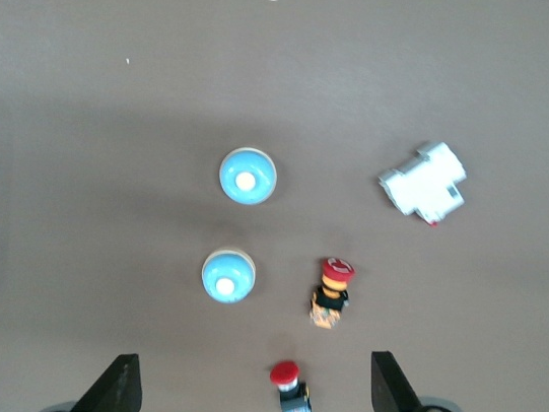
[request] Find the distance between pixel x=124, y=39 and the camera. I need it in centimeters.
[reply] about 41.9 cm
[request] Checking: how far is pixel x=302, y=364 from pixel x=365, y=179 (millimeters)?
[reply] about 253 mm
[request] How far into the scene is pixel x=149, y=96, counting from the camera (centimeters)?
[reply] about 43.2 cm
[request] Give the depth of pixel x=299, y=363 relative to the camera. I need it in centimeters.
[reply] about 50.3 cm
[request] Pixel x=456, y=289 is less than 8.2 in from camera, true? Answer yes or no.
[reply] no
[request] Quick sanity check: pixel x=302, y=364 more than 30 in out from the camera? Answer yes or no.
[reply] no
